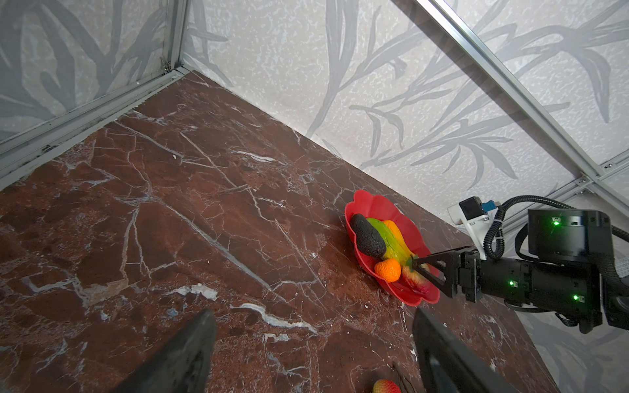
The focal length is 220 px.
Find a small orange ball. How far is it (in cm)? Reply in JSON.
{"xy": [387, 269], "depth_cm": 41.1}
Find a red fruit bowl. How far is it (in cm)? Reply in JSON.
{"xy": [374, 206], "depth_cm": 54.8}
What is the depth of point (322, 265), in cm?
39.1
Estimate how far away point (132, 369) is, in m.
0.200
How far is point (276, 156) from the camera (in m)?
0.513
